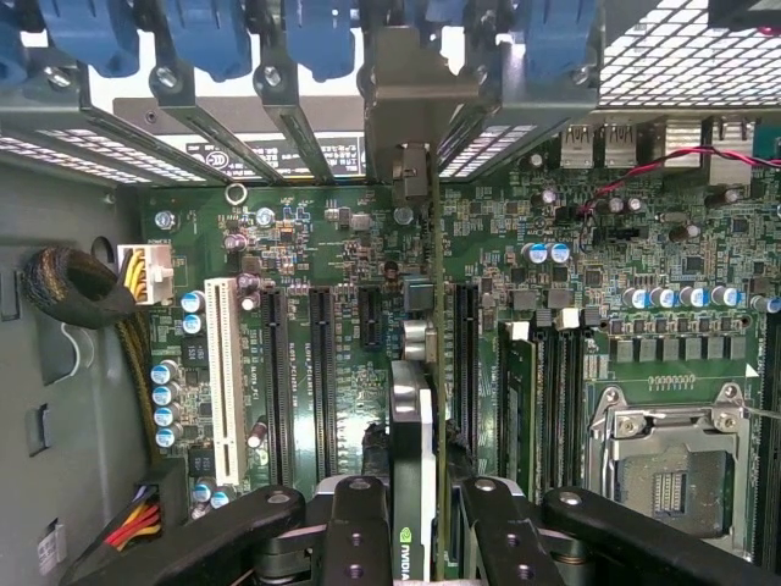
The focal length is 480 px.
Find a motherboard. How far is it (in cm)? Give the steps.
Position in the image: (605, 335)
Edge pixels: (153, 354), (765, 363)
Size in the image = sqrt((765 - 153)^2 + (363 - 354)^2) = 612 px
Physical size ≈ 27.4 cm
Distance from the camera = focal length * physical size / size in the image = 480 * 27.4 / 612 = 21.5 cm
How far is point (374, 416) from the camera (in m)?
0.212
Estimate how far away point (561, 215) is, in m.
0.206
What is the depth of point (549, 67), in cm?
8.9
